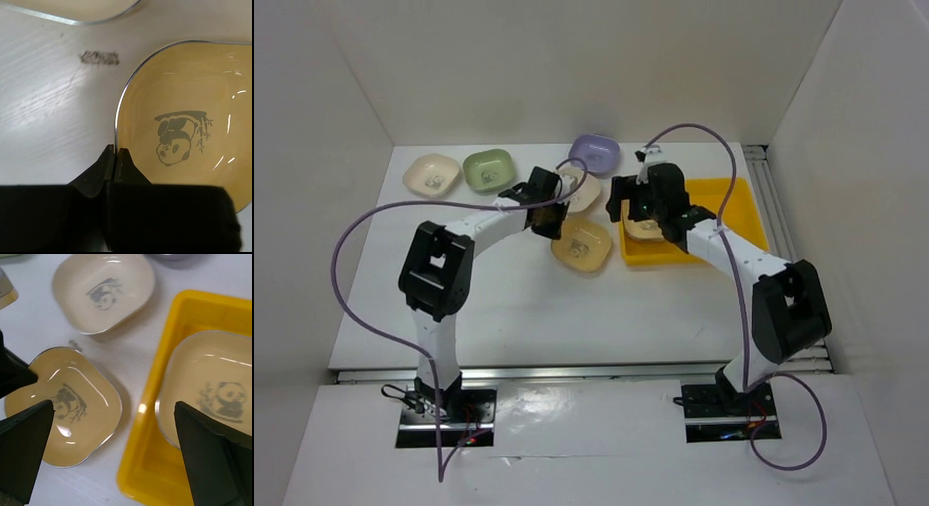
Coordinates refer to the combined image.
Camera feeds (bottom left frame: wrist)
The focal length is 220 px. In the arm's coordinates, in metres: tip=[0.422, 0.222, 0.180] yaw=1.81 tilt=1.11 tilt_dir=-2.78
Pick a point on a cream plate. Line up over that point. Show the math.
Cream plate: at (226, 396)
Where the gripper would land: (138, 413)
Offset right in the image: about 0.099 m
Offset up in the image: about 0.020 m
Image right, in the arm's axes = (cos(yaw), sin(yaw)) = (cos(1.81), sin(1.81)) = (-0.237, 0.972)
Image up, in the arm's axes = (-sin(yaw), cos(yaw)) = (-0.972, -0.237)
Move = offset right * image right + offset up * image up = 0.099 * (-0.237, 0.972) + 0.020 * (-0.972, -0.237) = (-0.043, 0.091) m
New position = tip + move = (0.422, 0.222) + (-0.043, 0.091) = (0.379, 0.313) m
Length of the move = sqrt((-0.043)^2 + 0.091^2) = 0.101 m
Lined up to begin with (within 0.02 m)? 0.101 >= 0.02, so no
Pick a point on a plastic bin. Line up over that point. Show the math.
Plastic bin: at (204, 308)
Where the gripper would land: (138, 413)
Offset right in the image: about 0.081 m
Offset up in the image: about 0.124 m
Image right, in the arm's axes = (cos(yaw), sin(yaw)) = (cos(1.81), sin(1.81)) = (-0.237, 0.972)
Image up, in the arm's axes = (-sin(yaw), cos(yaw)) = (-0.972, -0.237)
Move = offset right * image right + offset up * image up = 0.081 * (-0.237, 0.972) + 0.124 * (-0.972, -0.237) = (-0.140, 0.049) m
New position = tip + move = (0.422, 0.222) + (-0.140, 0.049) = (0.282, 0.271) m
Length of the move = sqrt((-0.140)^2 + 0.049^2) = 0.148 m
Lined up to begin with (within 0.02 m)? 0.148 >= 0.02, so no
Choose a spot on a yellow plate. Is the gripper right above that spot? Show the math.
Yellow plate: at (64, 407)
Where the gripper would land: (138, 413)
Offset right in the image: about -0.120 m
Offset up in the image: about 0.014 m
Image right, in the arm's axes = (cos(yaw), sin(yaw)) = (cos(1.81), sin(1.81)) = (-0.237, 0.972)
Image up, in the arm's axes = (-sin(yaw), cos(yaw)) = (-0.972, -0.237)
Move = offset right * image right + offset up * image up = -0.120 * (-0.237, 0.972) + 0.014 * (-0.972, -0.237) = (0.015, -0.120) m
New position = tip + move = (0.422, 0.222) + (0.015, -0.120) = (0.437, 0.102) m
Length of the move = sqrt(0.015^2 + (-0.120)^2) = 0.121 m
Lined up (within 0.02 m)? 0.121 >= 0.02, so no
